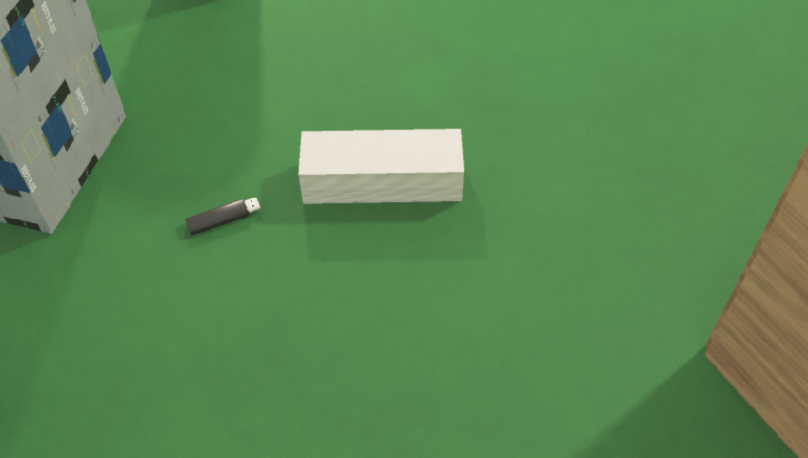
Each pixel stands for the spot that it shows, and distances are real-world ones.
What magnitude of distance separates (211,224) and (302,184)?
53 millimetres

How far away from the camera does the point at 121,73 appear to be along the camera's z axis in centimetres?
56.5

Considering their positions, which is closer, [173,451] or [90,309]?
[173,451]

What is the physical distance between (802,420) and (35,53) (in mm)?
392

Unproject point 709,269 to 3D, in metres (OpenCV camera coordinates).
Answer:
(0.158, 0.021, 0.473)

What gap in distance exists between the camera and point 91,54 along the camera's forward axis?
490mm

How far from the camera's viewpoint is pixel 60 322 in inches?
17.95

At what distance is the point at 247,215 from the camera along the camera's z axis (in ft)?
1.617

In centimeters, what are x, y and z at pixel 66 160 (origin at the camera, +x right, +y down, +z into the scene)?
(-18.0, -3.6, 48.7)

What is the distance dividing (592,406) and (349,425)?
4.47 inches

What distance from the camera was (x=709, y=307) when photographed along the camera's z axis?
45.9cm

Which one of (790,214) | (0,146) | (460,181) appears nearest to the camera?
(790,214)

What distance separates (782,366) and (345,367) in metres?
0.197

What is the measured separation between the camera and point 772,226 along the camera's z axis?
1.182ft

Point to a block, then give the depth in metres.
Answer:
(381, 166), 0.484 metres

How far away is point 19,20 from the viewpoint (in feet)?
1.389

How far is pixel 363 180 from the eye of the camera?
0.486 m

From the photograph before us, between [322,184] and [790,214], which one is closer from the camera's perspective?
[790,214]
